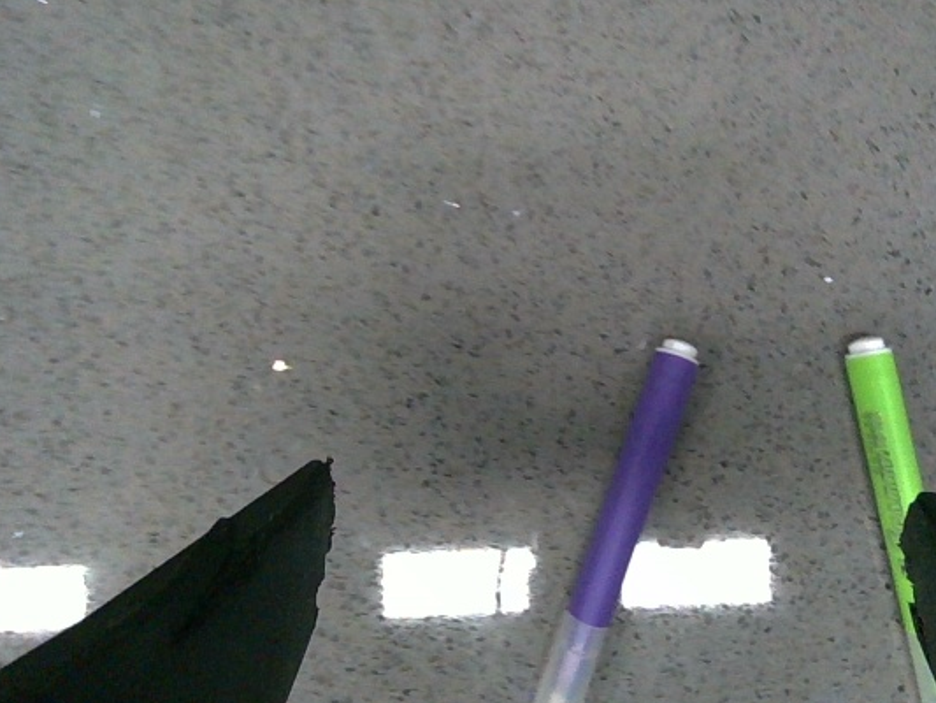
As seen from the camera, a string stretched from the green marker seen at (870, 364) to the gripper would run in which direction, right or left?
left
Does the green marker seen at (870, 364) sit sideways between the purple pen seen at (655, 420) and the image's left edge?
no
